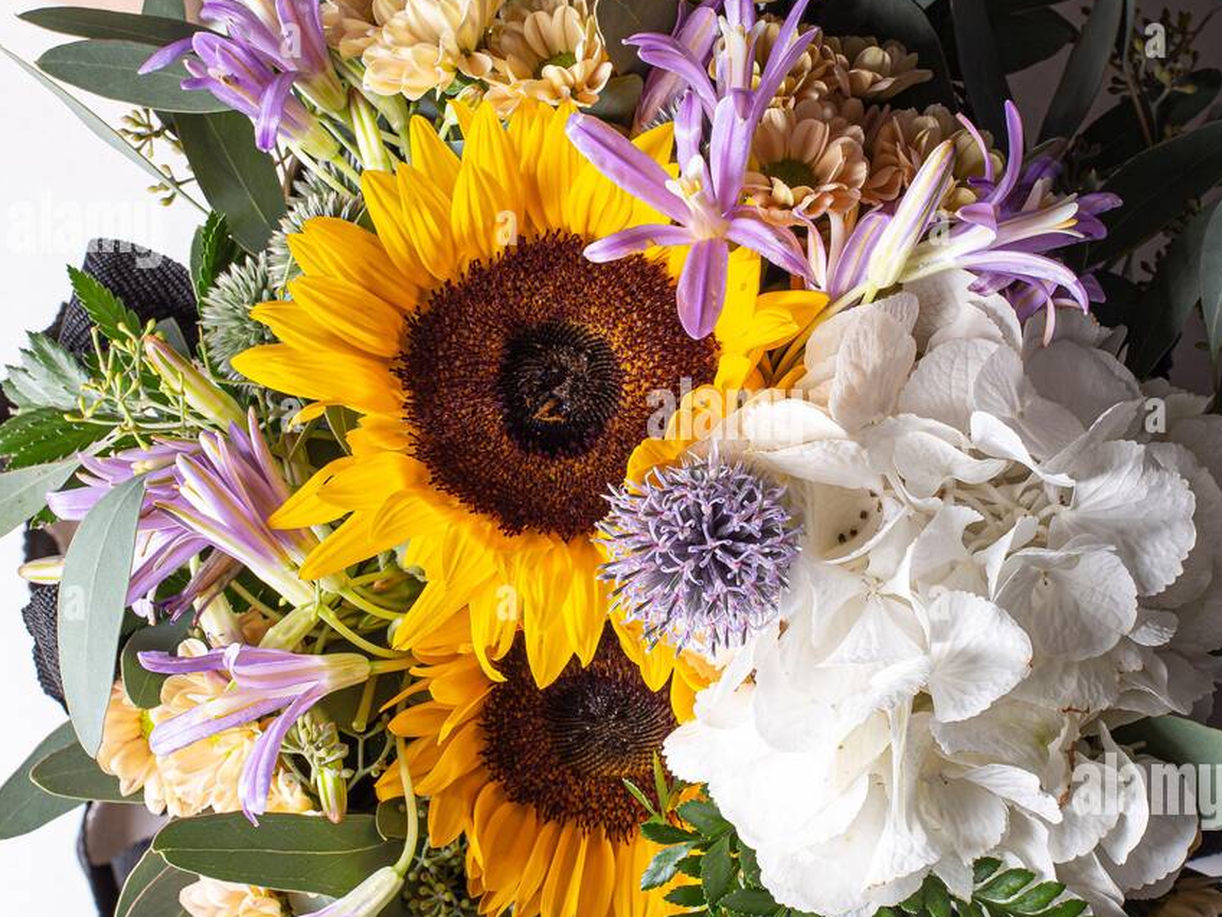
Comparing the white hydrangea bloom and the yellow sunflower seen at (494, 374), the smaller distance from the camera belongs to the white hydrangea bloom.
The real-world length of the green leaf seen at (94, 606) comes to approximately 67 mm.
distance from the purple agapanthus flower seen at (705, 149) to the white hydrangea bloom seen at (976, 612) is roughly 131 mm
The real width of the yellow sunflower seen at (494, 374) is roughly 138 mm.
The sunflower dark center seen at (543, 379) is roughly 78 mm across.
